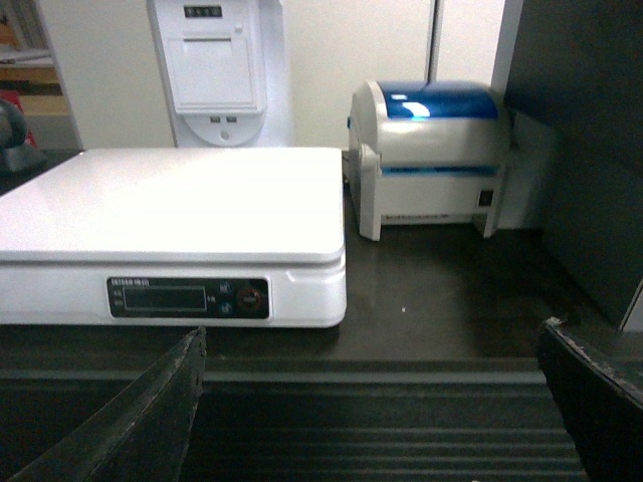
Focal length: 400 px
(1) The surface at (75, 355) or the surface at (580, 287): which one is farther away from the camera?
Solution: surface at (580, 287)
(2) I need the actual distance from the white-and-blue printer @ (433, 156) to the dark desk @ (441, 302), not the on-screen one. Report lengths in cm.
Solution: 16.5
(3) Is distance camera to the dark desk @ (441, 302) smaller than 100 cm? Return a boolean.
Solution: True
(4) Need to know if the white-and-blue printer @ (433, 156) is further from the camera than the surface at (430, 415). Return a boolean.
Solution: True
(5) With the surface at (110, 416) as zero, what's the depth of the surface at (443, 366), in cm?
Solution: 27.0
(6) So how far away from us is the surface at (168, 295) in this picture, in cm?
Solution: 32.7
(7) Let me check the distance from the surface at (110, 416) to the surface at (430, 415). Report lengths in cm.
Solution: 35.1
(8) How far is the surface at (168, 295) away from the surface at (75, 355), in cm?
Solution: 10.0
